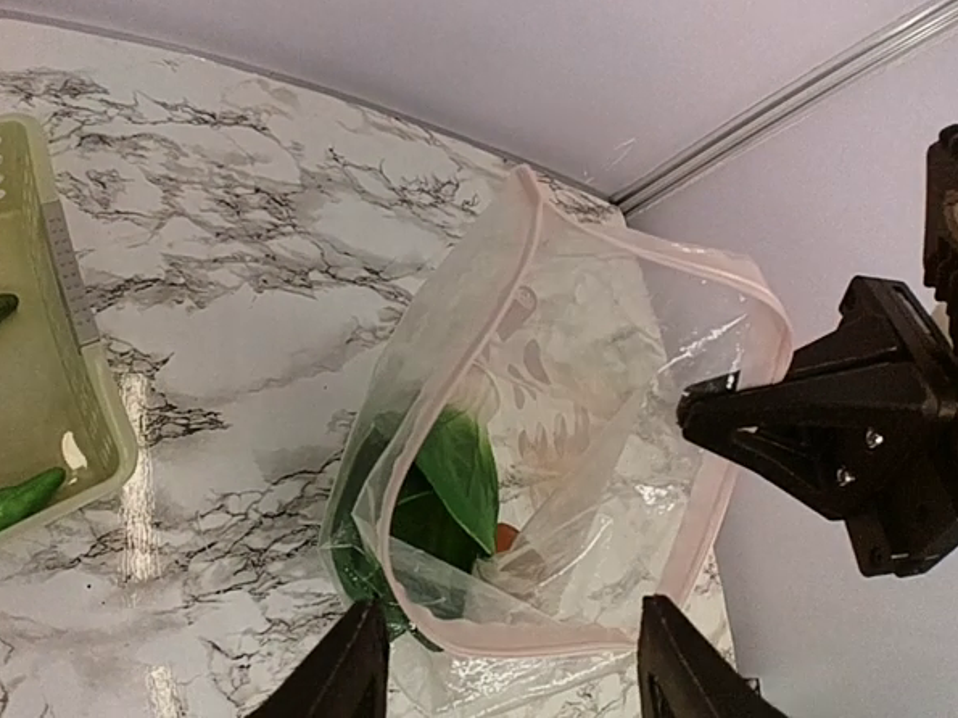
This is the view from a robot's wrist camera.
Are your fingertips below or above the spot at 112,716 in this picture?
The fingertips appear above the spot at 112,716 in the picture.

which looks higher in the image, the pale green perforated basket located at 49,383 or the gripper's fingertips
The pale green perforated basket located at 49,383 is higher in the image.

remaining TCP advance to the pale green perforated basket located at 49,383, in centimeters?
Roughly 13.9 centimeters ahead of the tips.

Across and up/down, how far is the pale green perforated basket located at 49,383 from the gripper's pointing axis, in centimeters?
Go 26.3 centimeters left and 3.2 centimeters down.

